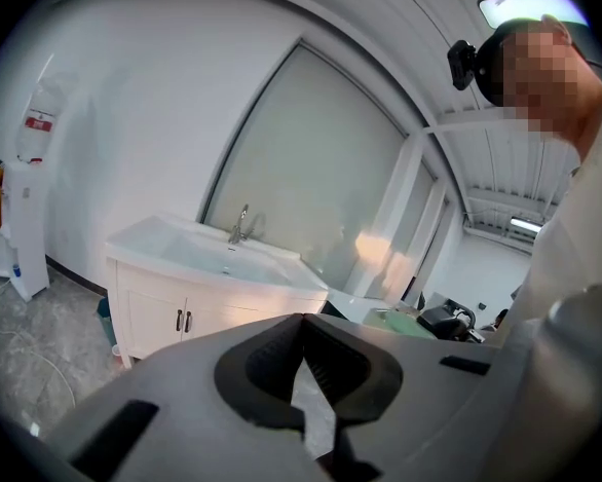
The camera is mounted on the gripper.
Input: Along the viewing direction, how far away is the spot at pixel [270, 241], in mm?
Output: Estimated at 1202 millimeters.
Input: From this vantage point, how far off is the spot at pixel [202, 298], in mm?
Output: The depth is 514 millimeters.
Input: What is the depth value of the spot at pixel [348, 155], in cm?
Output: It's 125.2 centimeters away.
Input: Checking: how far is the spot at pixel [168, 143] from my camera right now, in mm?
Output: Roughly 640 millimeters.
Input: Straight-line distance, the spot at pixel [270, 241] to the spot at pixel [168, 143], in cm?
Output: Roughly 95.2 centimeters.
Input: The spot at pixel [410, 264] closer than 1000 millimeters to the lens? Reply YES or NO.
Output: NO.
